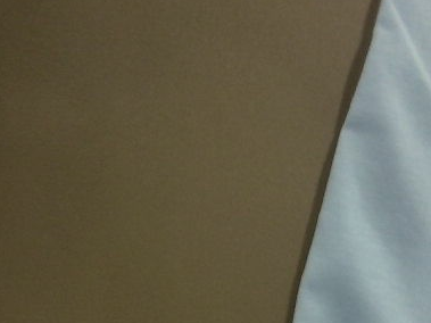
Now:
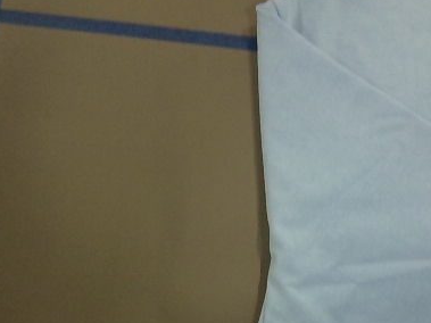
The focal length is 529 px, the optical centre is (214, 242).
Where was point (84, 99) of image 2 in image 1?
out of view
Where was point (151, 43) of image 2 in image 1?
out of view
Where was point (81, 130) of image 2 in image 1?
out of view
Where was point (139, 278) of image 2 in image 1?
out of view
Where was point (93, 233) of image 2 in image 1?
out of view
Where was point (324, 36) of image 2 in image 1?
out of view
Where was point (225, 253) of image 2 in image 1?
out of view
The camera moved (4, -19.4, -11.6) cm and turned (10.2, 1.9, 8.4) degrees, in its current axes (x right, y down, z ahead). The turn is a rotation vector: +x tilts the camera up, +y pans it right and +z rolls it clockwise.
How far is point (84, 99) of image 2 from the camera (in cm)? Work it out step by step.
Match in image 1: out of view, so can't triangulate
Depth by eye ~ 34.2 cm
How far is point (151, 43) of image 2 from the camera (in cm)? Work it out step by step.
Match in image 1: out of view, so can't triangulate
Depth by eye ~ 35.0 cm
